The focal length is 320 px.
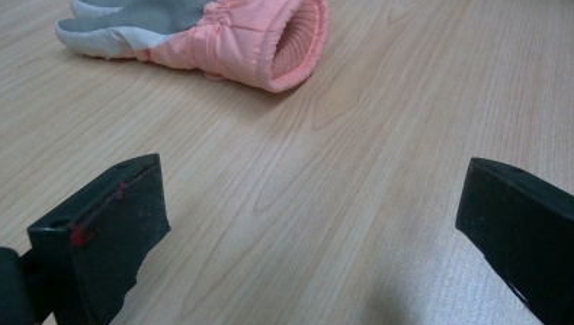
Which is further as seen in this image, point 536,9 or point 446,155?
point 536,9

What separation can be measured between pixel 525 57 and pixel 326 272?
0.20m

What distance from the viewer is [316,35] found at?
0.666ft

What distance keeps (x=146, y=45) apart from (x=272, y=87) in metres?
0.10

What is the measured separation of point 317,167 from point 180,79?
11.8 cm

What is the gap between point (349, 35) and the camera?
23.5 centimetres

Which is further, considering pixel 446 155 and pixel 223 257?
pixel 446 155

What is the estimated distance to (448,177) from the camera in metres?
0.15

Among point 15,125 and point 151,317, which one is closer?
point 151,317

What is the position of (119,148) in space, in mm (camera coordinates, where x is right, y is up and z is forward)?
(-92, 8, 172)

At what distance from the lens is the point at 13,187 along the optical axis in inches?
6.25

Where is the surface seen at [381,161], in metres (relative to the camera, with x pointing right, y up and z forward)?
(0.047, 0.000, 0.159)

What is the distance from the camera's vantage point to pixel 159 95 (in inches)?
7.91

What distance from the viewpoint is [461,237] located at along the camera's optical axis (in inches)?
5.21

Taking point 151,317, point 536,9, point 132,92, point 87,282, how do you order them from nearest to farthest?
point 87,282, point 151,317, point 132,92, point 536,9

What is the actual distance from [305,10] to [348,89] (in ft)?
0.19

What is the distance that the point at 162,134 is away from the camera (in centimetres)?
17.9

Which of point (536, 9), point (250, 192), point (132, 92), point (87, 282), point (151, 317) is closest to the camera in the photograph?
point (87, 282)

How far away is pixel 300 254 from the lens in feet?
0.43

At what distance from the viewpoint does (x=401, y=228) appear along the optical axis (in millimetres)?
136

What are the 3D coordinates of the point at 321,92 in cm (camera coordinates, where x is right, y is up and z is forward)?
(2.2, 4.4, 19.5)

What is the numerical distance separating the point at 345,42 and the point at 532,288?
197 millimetres

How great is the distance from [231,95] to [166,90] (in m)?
0.04
